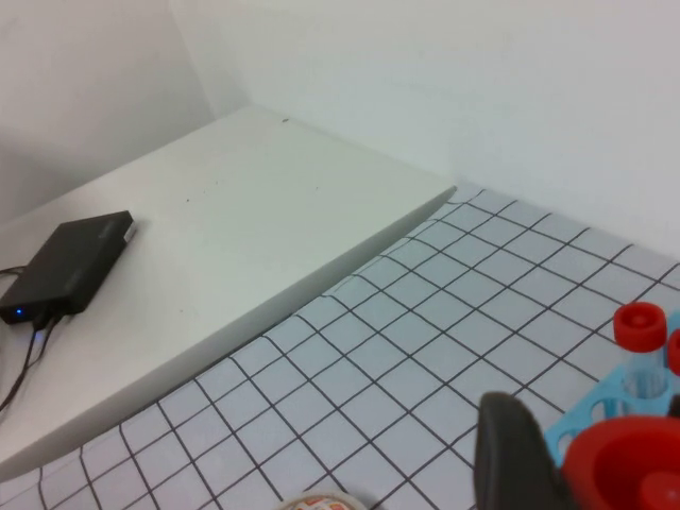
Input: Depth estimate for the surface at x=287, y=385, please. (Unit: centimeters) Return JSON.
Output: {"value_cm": 56.5}
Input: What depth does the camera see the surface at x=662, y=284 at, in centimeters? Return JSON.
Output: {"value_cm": 53.3}
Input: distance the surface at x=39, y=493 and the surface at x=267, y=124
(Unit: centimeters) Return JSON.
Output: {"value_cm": 66.6}
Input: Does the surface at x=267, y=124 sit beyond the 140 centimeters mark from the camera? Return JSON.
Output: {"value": false}
